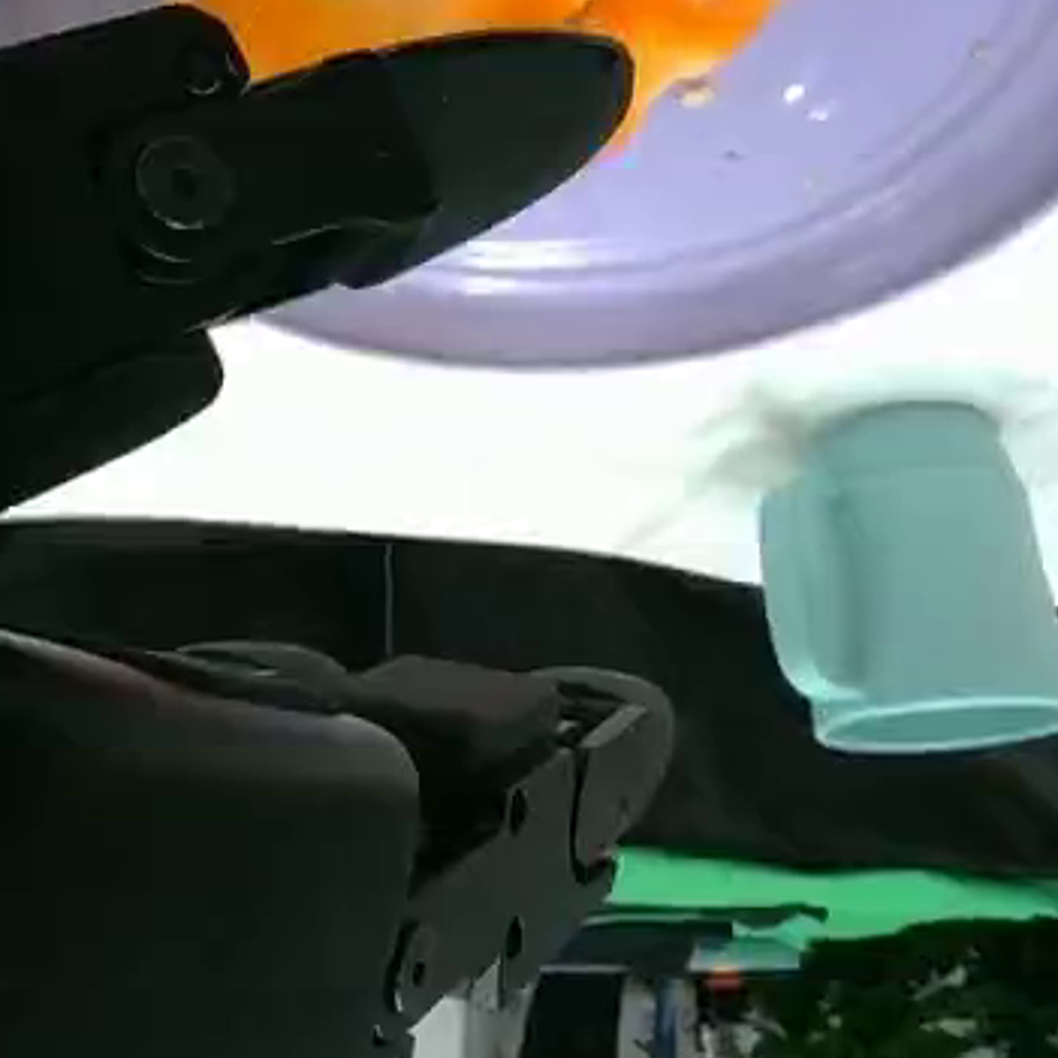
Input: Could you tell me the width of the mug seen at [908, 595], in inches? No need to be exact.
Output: Looks like 3 in.
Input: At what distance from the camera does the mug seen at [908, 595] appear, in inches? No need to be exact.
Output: Roughly 14 in.
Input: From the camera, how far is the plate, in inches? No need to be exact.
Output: Around 8 in.
